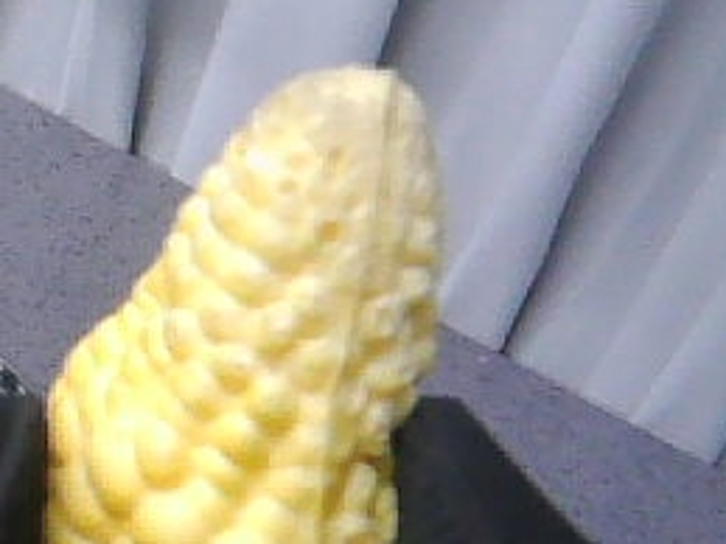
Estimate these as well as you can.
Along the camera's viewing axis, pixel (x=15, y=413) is 11.1 cm out.
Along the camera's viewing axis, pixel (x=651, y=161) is 71.8 cm out.
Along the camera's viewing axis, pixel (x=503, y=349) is 81.5 cm out.
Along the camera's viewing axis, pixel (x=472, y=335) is 81.3 cm out.
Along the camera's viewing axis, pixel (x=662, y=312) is 76.4 cm out.
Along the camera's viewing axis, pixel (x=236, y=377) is 10.3 cm out.
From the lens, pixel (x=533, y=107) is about 71.7 cm away.
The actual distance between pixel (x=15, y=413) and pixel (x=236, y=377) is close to 2.1 cm.
